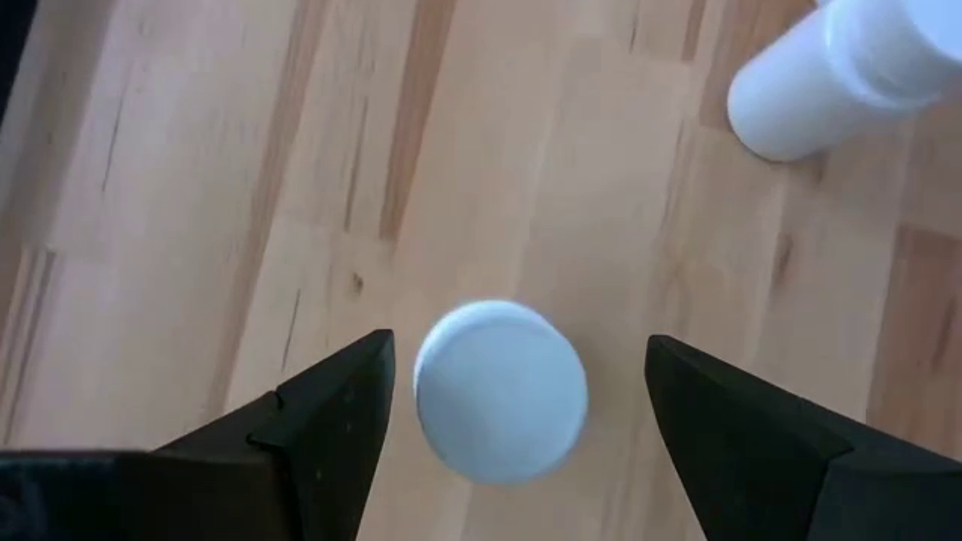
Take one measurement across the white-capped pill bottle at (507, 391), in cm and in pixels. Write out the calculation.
Actual span: about 3.5 cm
Edges: (415, 391), (588, 391)
Apparent span = 588 - 415 = 173 px
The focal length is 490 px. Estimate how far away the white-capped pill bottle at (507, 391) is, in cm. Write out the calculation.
Depth = focal length * actual span / apparent span = 490 * 3.5 / 173 = 9.9 cm
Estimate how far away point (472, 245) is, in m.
0.170
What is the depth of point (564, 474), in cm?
16.7
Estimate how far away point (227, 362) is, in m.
0.163
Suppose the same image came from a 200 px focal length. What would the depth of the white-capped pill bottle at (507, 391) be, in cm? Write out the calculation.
Depth = focal length * actual span / apparent span = 200 * 3.5 / 173 = 4.0 cm
